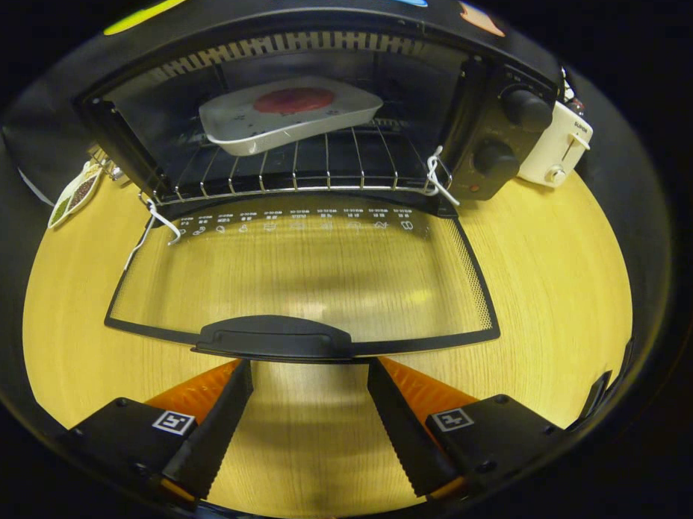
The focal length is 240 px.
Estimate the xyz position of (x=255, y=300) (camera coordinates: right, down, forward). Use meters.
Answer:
(-0.067, 0.035, 0.166)

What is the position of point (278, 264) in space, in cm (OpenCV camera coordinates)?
(-5.3, 0.4, 18.4)

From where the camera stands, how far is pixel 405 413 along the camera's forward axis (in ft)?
0.255

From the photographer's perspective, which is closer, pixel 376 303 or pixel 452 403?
pixel 452 403

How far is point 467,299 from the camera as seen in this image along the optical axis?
181 millimetres

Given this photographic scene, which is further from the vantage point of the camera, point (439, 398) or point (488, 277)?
point (488, 277)

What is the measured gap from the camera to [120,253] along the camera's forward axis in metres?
0.176

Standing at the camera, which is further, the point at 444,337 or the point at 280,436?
the point at 444,337

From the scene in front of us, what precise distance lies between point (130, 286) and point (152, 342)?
2.90 inches

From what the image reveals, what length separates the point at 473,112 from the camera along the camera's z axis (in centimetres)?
11.5

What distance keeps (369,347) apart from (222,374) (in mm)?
96

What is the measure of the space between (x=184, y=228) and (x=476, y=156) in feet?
0.895

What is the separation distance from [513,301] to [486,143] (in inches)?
6.13

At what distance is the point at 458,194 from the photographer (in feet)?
0.661

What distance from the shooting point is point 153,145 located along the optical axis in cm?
12.7

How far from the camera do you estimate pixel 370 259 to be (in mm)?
194

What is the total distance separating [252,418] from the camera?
0.117 meters
